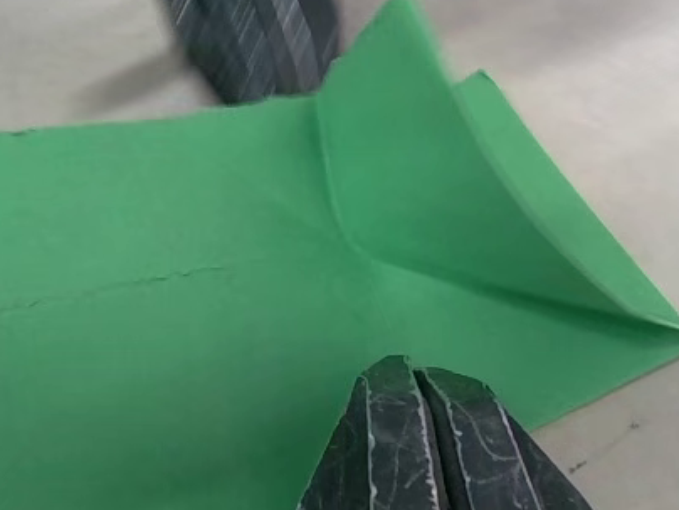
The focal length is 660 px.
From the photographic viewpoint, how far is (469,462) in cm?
6.6

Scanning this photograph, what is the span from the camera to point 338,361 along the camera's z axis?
108 millimetres

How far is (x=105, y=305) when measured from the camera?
0.383 feet

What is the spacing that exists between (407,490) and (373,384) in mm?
19

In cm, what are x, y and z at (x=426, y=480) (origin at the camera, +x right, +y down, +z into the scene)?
(0.9, 2.3, 6.5)

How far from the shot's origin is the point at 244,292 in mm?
119

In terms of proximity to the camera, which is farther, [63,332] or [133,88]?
[133,88]

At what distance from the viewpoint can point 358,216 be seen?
0.13 meters

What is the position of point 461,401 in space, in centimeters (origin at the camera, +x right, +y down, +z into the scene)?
(1.4, 1.7, 7.6)

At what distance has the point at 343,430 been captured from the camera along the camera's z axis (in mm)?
75

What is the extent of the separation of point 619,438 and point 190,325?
73 millimetres

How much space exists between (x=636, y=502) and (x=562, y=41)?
11.3 cm

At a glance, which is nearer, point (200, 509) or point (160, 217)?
point (200, 509)

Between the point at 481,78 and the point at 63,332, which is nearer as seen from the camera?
the point at 63,332

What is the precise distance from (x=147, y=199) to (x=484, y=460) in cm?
9.2

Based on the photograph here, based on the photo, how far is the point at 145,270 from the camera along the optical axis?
122 millimetres

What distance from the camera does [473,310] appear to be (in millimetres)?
114

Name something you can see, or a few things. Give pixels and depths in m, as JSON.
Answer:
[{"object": "paper", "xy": [88, 325], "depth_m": 0.114}]
